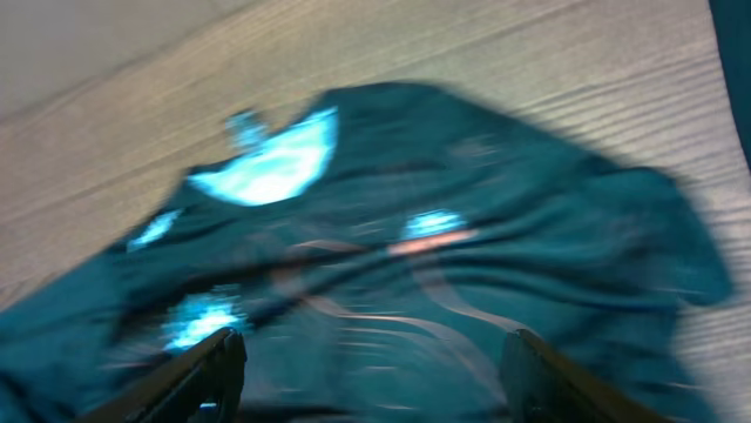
Check: the dark garment at pixel (569, 254) lies to the left of the end effector?
no
How far in the gripper's pointing direction does the dark garment at pixel (569, 254) lie beyond the fingertips? Reply in plain English.
Projected onto the approach axis, the distance from the fingertips to the dark garment at pixel (569, 254) comes to 19.3 centimeters.
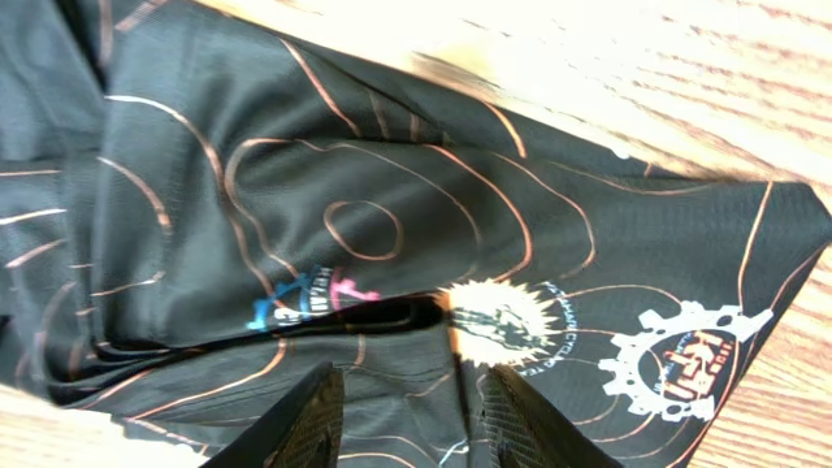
Check: the dark garment at pixel (255, 186) lies to the left of the end effector?
yes
How far in the gripper's pointing direction does the dark garment at pixel (255, 186) lie beyond the fingertips? Reply in plain English.
Projected onto the approach axis, the distance from the fingertips to the dark garment at pixel (255, 186) comes to 4.1 centimeters.
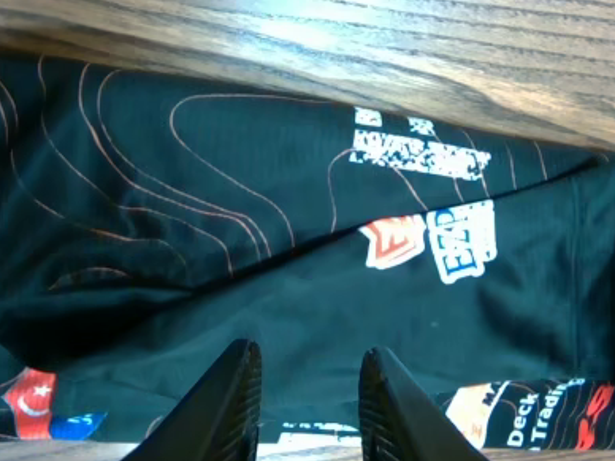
Check: the dark garment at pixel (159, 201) lies to the left of the end effector?
yes
How far in the gripper's pointing direction does the dark garment lie beyond the fingertips? Reply in plain English.
Projected onto the approach axis, the distance from the fingertips to the dark garment comes to 7.9 centimeters.
